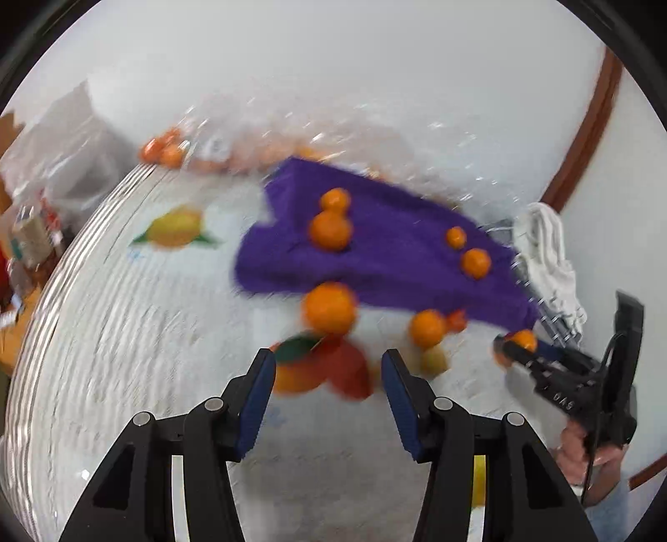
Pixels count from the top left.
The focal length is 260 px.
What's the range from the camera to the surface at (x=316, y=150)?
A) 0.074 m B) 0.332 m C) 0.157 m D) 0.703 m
B)
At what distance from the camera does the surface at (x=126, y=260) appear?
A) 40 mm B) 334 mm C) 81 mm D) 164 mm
D)
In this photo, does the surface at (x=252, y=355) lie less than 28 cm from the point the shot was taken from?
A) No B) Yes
B)
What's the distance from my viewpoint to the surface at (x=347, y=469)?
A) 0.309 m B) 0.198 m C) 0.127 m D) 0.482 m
C)
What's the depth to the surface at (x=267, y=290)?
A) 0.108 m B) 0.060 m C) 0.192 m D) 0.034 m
C)
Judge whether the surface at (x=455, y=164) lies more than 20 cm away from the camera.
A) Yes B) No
A)
